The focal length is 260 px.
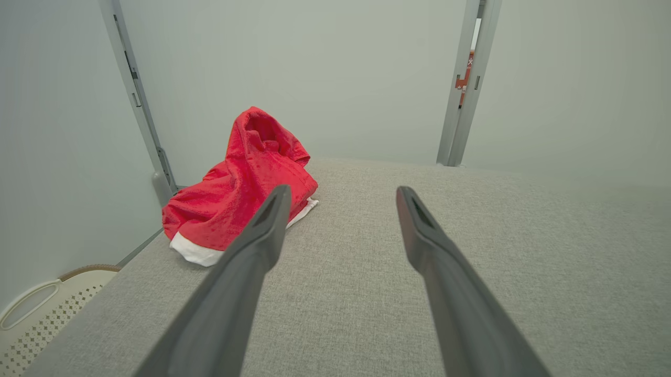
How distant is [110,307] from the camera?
238 millimetres

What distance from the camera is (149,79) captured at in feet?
2.676

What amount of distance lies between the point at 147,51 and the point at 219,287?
997 millimetres

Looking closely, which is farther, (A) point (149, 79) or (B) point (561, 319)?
(A) point (149, 79)

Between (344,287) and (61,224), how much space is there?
0.632 m

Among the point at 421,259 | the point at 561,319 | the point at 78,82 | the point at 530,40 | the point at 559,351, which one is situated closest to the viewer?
the point at 421,259

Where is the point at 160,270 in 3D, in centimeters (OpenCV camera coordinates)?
(-19.1, 9.8, 27.4)

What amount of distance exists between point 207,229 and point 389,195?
0.245m

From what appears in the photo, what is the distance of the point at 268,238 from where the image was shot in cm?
8.0

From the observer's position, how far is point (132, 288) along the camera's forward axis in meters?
0.255

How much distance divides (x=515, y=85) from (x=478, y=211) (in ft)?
1.732

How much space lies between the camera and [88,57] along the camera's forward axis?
0.518 metres

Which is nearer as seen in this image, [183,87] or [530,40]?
[530,40]

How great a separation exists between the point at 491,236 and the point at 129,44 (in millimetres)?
1070

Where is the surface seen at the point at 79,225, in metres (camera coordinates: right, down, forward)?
(-0.563, 0.099, 0.538)

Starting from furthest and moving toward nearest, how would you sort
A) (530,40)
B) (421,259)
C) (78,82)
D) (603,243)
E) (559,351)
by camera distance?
(530,40) > (78,82) > (603,243) > (559,351) > (421,259)

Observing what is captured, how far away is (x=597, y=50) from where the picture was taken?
60.1 cm

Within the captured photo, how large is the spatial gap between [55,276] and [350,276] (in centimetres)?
65.7

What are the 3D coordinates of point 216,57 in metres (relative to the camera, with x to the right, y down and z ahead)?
(-0.353, -0.367, 0.754)

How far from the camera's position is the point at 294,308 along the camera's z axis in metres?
0.228

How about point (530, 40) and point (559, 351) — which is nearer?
point (559, 351)

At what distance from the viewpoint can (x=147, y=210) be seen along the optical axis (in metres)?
0.701

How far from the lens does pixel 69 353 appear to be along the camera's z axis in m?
0.202
